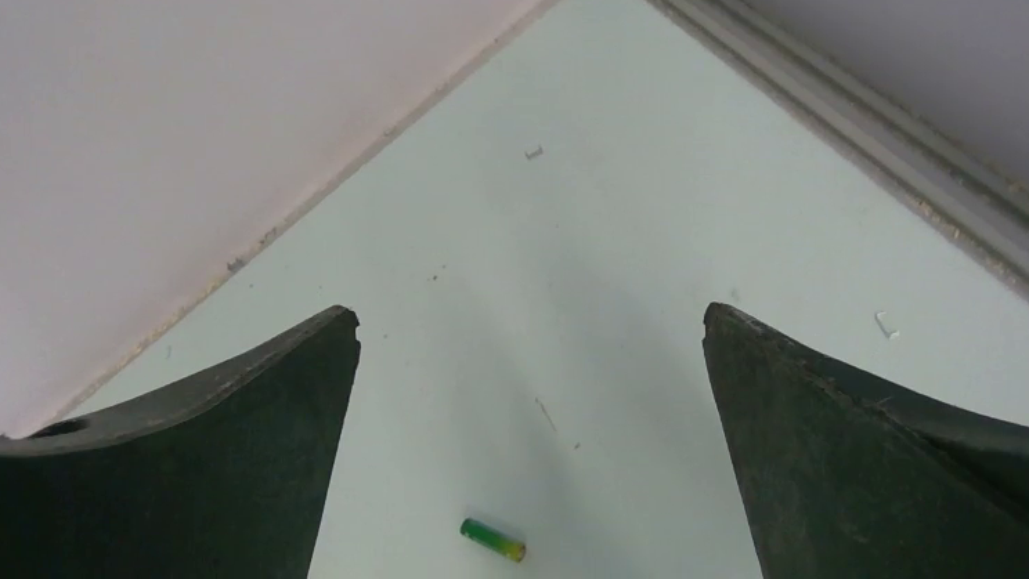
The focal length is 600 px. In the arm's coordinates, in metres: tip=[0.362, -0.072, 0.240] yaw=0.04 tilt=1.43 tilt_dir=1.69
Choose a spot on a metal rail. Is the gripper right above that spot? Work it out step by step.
Metal rail: pixel (909, 165)
Going straight down, the gripper lands at: (725, 462)
Gap right in the image ≈ 0.129 m
Gap up in the image ≈ 0.152 m
Image right, in the arm's axes = (cos(yaw), sin(yaw)) = (cos(0.04), sin(0.04)) = (0.999, 0.040)
Image up, in the arm's axes = (-sin(yaw), cos(yaw)) = (-0.040, 0.999)
Move = gap right × image right + gap up × image up = 0.129 × (0.999, 0.040) + 0.152 × (-0.040, 0.999) = (0.123, 0.157) m
New position = tip + move = (0.362, -0.072) + (0.123, 0.157) = (0.485, 0.085) m
Length of the move = √(0.123² + 0.157²) = 0.199 m
Lined up (within 0.02 m)? 0.199 ≥ 0.02, so no
